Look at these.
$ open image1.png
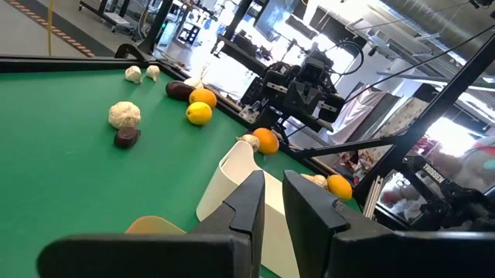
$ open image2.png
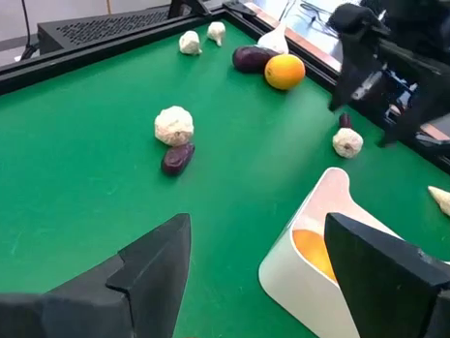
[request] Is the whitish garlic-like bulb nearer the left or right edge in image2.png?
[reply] right
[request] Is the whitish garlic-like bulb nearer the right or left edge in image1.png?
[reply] left
